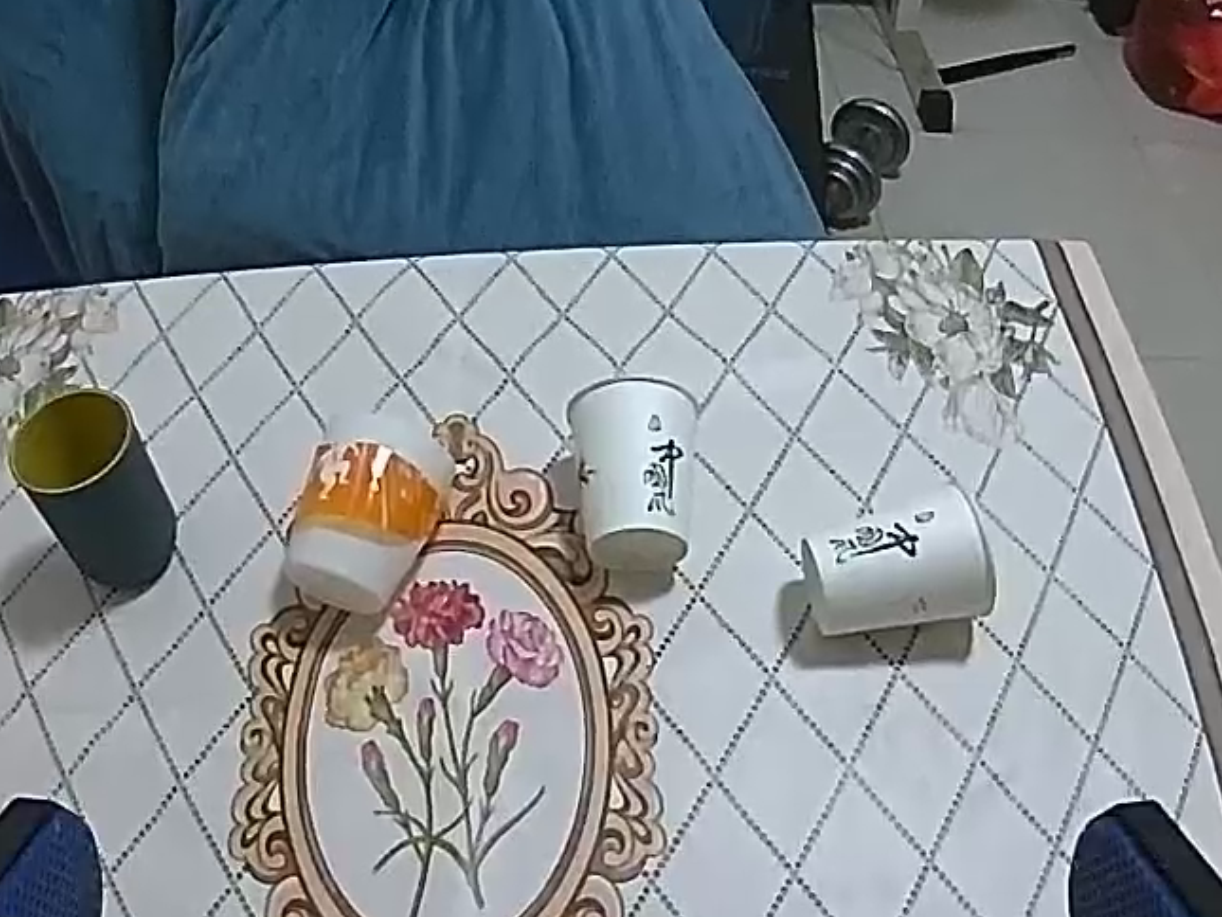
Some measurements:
If you reflected this image in a mirror held along its bottom edge, would the reflection show the orange-and-white cup near x=377, y=482 to the right or left of the white cup near x=629, y=431?

Left

Swinging the camera to the left, is the orange-and-white cup near x=377, y=482 lost from view later or earlier than the middle of the current shot?

Later

